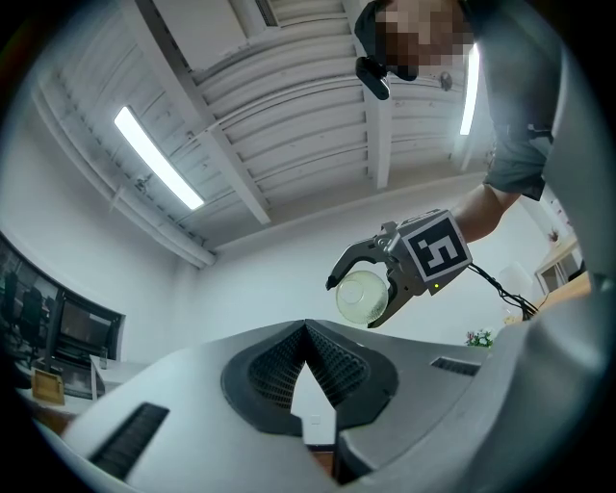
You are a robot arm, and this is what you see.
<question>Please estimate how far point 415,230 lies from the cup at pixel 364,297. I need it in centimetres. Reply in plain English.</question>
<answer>Just about 13 centimeters.</answer>
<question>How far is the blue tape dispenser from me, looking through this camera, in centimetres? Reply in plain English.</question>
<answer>The camera can't see the blue tape dispenser from here.</answer>
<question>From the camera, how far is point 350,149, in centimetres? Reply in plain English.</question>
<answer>The depth is 138 centimeters.</answer>
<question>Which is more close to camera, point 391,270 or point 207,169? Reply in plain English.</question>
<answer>Looks like point 391,270.</answer>
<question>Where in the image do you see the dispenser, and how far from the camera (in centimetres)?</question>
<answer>I'd need a view that shows the dispenser, and this one doesn't.</answer>
